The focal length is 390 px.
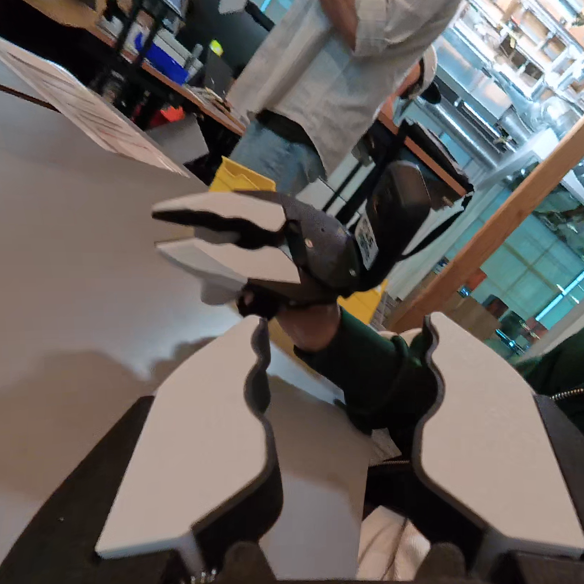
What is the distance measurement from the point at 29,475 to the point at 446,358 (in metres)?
0.180

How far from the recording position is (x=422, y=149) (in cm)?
178.5

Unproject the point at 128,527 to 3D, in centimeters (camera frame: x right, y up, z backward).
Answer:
(-2.6, -4.0, -6.4)

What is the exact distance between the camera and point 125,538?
0.062m

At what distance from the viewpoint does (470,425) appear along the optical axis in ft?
0.244

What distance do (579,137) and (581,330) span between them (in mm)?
2978

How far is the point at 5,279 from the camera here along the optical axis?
273 mm

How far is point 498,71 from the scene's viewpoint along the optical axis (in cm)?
410.8

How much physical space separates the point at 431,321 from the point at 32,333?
0.229m

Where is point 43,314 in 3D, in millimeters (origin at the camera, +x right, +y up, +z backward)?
(-147, -18, -264)

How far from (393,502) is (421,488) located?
0.328 m

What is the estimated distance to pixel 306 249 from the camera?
298mm

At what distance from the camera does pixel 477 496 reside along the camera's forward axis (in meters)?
0.059

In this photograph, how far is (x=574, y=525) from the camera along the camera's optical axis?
0.052 m

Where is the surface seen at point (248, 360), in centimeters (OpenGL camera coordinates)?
(-1.0, -1.9, -10.4)

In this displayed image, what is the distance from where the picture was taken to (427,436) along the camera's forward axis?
7.3 cm
